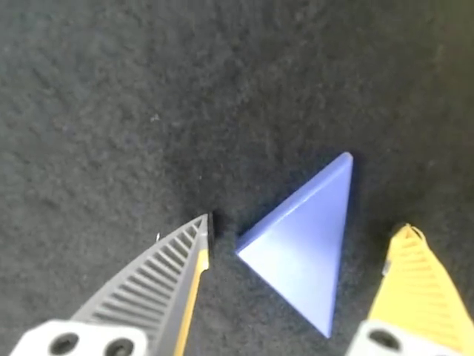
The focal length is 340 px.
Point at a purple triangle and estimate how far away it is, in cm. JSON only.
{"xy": [304, 245], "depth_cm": 11.7}
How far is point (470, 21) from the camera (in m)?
0.09
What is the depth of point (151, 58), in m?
0.10
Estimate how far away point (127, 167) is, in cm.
11.1
